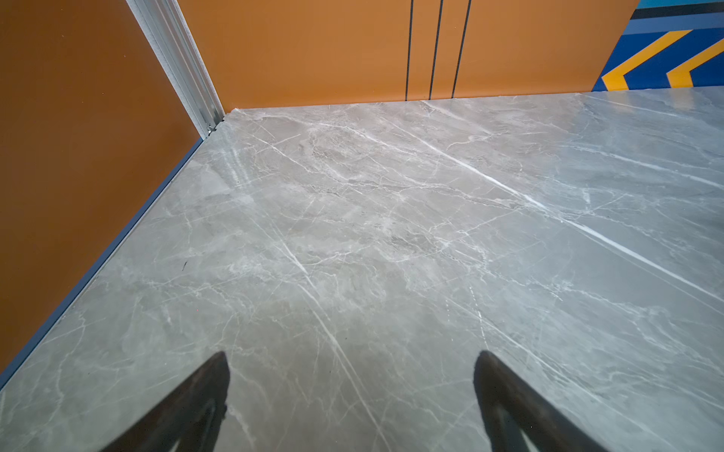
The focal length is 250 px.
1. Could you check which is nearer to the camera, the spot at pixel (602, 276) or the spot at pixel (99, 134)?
spot at pixel (602, 276)
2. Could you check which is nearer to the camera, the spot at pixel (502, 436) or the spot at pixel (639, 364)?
spot at pixel (502, 436)
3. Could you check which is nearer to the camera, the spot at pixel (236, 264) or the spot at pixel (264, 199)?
spot at pixel (236, 264)
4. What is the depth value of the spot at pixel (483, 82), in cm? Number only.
40
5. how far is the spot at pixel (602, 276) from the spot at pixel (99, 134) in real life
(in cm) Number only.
49
